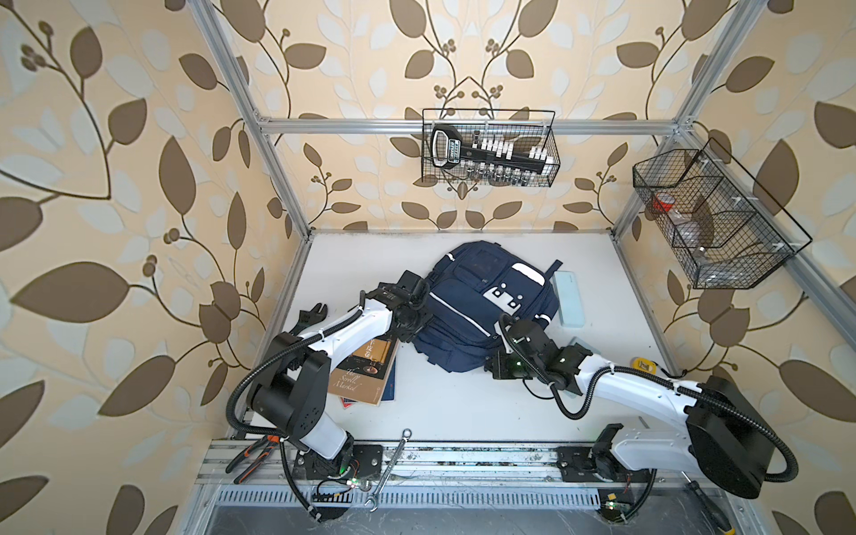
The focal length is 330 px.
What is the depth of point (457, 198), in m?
1.164
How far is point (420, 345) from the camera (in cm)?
89.3
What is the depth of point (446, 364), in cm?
86.9
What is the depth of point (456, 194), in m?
1.141
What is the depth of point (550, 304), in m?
0.971
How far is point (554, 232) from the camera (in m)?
1.269
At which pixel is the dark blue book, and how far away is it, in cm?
(389, 388), 85.1 cm
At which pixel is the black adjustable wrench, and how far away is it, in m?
(317, 314), 0.999 m
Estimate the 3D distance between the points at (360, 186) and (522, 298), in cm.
65.1
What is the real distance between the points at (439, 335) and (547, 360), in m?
0.306
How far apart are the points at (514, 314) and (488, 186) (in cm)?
45.0
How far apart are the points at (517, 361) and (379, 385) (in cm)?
36.1
